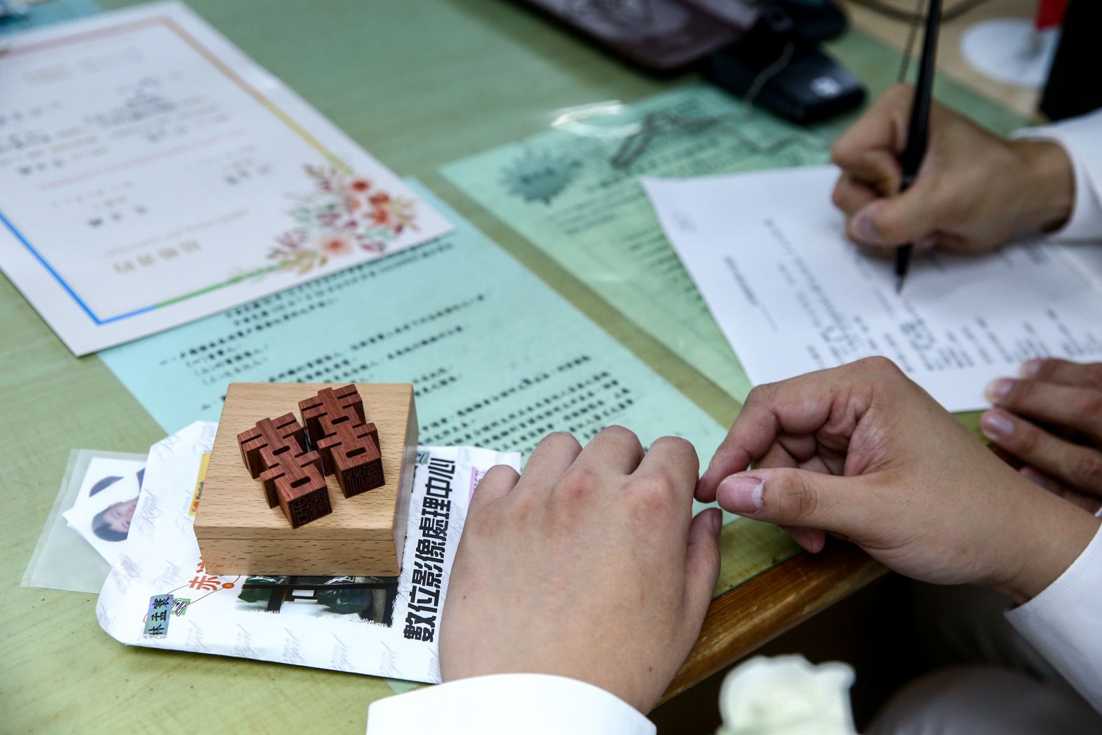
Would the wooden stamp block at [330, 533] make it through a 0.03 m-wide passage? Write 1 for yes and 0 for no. 0
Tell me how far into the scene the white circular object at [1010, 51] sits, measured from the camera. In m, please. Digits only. 0.743
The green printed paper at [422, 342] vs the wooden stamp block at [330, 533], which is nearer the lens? wooden stamp block
